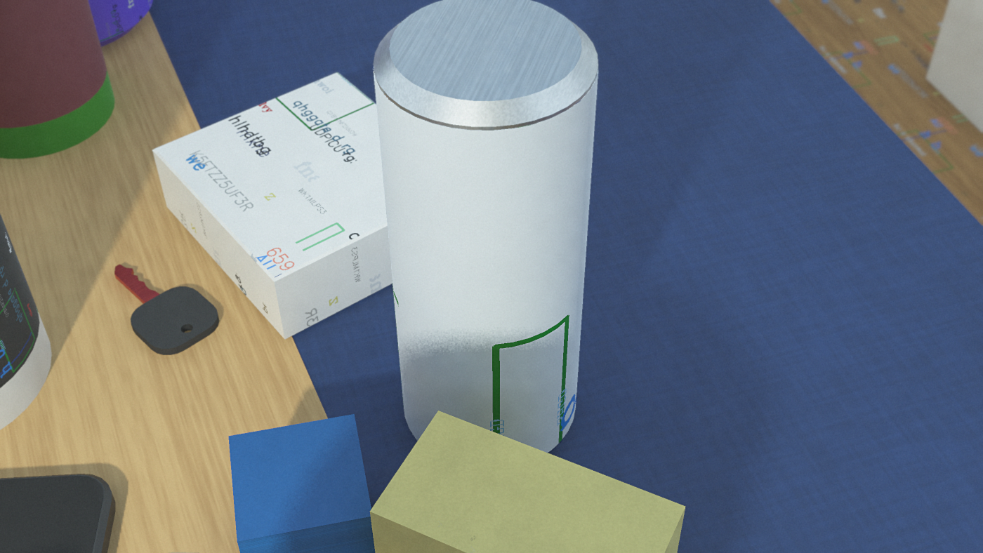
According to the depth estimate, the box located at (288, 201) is 401 millimetres from the camera.
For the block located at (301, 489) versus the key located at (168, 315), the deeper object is the key.
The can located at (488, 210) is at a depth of 279 millimetres.
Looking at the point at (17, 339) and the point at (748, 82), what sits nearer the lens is the point at (17, 339).
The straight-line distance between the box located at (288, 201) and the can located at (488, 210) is 139 millimetres.
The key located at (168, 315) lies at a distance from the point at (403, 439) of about 95 millimetres.
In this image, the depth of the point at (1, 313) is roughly 350 millimetres.
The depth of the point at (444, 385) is 327 millimetres.
